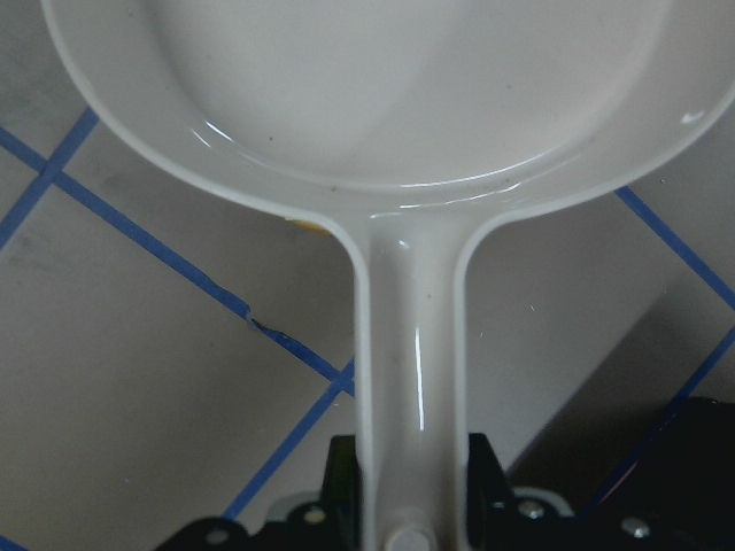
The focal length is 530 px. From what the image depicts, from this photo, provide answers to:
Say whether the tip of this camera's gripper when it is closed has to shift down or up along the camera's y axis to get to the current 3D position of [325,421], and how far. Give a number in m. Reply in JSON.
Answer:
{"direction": "down", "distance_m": 0.049}

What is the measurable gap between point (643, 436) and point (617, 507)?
0.060 meters

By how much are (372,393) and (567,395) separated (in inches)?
12.56

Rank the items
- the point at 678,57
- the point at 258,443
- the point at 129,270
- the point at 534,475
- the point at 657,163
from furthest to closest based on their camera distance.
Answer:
1. the point at 534,475
2. the point at 258,443
3. the point at 129,270
4. the point at 678,57
5. the point at 657,163

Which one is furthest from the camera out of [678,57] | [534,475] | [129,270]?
[534,475]

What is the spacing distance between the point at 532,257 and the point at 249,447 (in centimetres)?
24.8

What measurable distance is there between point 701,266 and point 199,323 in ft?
1.237

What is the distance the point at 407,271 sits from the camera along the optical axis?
148mm

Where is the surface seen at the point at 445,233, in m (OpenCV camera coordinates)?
(0.021, -0.012, 0.148)

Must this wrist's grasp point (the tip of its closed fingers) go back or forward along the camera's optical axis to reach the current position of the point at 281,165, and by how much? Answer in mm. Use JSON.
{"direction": "forward", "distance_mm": 42}

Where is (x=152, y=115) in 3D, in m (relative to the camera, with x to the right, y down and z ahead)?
(-0.073, -0.054, 0.179)

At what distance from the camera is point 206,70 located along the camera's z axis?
197mm

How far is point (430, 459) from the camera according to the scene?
0.464 feet

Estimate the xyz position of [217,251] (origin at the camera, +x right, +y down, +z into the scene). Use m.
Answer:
(-0.102, -0.017, 0.360)

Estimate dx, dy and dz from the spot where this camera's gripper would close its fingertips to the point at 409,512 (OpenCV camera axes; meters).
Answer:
(-0.002, 0.004, -0.021)

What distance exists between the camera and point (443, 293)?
0.482 ft

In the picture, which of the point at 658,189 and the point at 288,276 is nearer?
the point at 288,276

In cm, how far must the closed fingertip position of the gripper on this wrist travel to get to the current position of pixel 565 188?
9.8

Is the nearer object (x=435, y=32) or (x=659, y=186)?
(x=435, y=32)

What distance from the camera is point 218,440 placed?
385 millimetres

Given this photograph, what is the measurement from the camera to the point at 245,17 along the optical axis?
19.5cm

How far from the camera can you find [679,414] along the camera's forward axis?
425 millimetres

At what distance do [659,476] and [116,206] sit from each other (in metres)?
0.436

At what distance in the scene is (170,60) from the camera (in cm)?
19.4

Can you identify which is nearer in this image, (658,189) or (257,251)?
(257,251)

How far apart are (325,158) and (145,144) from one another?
6.7cm

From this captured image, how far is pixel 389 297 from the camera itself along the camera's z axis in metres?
0.146
